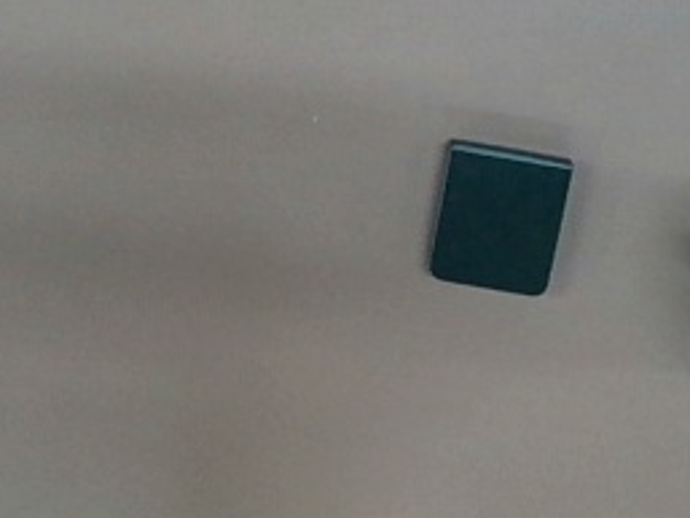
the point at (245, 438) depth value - 0.68 metres.
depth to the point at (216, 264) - 0.65 metres.
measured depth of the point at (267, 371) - 0.67 metres.
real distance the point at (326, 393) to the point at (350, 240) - 0.10 metres.
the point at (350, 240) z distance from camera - 0.64 metres.
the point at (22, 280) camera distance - 0.67 metres.
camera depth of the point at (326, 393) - 0.67 metres.
